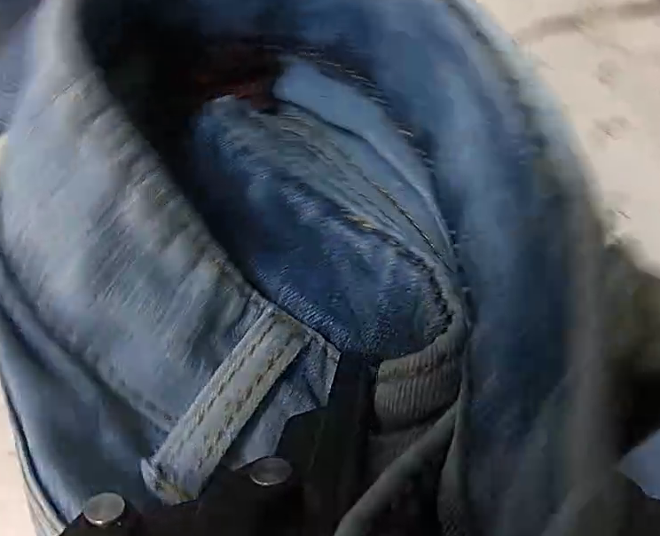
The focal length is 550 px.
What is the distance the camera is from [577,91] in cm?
27.9

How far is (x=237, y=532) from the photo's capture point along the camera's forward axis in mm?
69

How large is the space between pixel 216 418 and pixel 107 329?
32 mm

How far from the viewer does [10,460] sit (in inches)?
9.31

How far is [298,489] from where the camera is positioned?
79mm

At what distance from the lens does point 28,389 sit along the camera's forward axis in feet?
0.414

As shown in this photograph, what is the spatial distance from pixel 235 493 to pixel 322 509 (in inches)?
0.52

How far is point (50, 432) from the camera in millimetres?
124

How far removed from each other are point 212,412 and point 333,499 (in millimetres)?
44

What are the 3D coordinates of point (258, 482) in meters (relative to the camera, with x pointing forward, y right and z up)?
(0.079, -0.012, -0.033)

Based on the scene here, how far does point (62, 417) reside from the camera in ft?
0.402

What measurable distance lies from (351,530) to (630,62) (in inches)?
13.02

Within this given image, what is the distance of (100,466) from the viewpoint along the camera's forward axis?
120 millimetres

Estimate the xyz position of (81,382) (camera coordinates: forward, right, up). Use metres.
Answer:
(0.122, -0.062, -0.028)

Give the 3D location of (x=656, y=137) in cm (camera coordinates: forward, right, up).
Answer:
(24.8, 17.3, 6.9)

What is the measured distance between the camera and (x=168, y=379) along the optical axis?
118 mm
